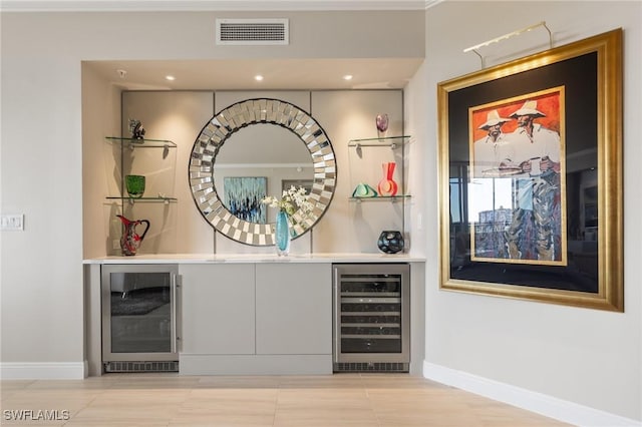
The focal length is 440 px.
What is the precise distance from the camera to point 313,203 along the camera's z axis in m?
3.90

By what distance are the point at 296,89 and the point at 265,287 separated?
1.75m

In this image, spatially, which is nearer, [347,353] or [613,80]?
[613,80]

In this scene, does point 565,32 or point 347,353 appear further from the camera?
point 347,353

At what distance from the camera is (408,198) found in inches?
147

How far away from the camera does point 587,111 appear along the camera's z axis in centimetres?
245

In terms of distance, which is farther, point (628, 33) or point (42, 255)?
point (42, 255)

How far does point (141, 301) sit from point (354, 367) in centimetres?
168

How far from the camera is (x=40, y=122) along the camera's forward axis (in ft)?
10.7

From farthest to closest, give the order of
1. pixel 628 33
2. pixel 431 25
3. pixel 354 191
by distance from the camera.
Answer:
pixel 354 191 → pixel 431 25 → pixel 628 33

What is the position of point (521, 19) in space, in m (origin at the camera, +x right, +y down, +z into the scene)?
(1.26, -1.22, 2.78)

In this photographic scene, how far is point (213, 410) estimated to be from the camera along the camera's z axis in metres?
2.72

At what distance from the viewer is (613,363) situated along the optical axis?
238 centimetres

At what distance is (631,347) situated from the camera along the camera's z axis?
2312 mm

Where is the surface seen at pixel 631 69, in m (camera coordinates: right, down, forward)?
(1.61, -0.75, 2.31)

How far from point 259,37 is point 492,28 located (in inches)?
63.1

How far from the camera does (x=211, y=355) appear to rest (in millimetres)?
3311

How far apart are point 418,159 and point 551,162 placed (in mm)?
1066

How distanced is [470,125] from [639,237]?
3.88 ft

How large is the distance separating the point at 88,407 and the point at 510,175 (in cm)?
302

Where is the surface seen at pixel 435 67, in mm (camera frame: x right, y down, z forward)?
(828, -1052, 3197)

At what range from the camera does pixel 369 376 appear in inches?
130

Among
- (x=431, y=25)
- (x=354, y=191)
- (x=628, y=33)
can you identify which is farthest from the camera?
(x=354, y=191)
